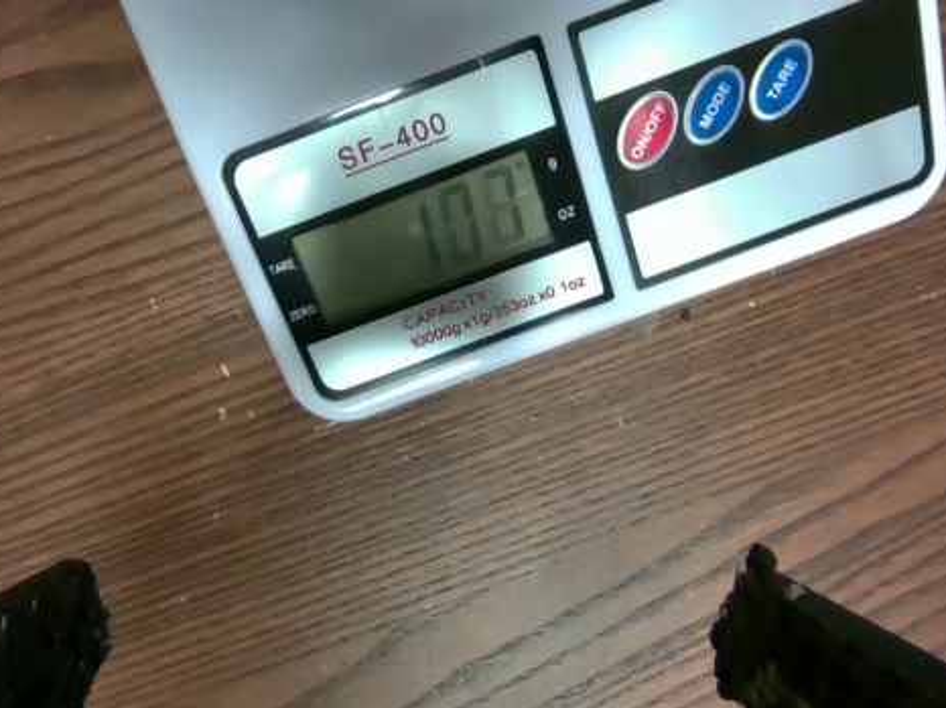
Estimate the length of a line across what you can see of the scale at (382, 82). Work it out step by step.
True size ≈ 15.2 cm
Edge pixels: (210, 210), (916, 210)
Size in pixels = 916 − 210 = 706 px
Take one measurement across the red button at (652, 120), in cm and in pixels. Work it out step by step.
True size ≈ 1.6 cm
Edge pixels: (630, 166), (666, 94)
Size in pixels = √((666 − 630)² + (166 − 94)²) = 80 px
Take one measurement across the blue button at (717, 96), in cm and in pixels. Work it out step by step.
True size ≈ 1.6 cm
Edge pixels: (699, 145), (728, 67)
Size in pixels = √((728 − 699)² + (145 − 67)²) = 83 px
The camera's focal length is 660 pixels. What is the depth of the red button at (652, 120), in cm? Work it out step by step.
Distance = focal length × true size / size in pixels = 660 × 1.6 / 80 = 13.2 cm
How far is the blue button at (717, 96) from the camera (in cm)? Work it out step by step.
Distance = focal length × true size / size in pixels = 660 × 1.6 / 83 = 12.7 cm
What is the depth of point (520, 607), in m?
0.174
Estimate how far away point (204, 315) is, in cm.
15.7
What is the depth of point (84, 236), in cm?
15.3
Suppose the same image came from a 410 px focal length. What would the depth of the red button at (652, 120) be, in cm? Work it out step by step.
Distance = focal length × true size / size in pixels = 410 × 1.6 / 80 = 8.2 cm
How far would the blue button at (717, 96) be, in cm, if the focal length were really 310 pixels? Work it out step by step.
Distance = focal length × true size / size in pixels = 310 × 1.6 / 83 = 6.0 cm
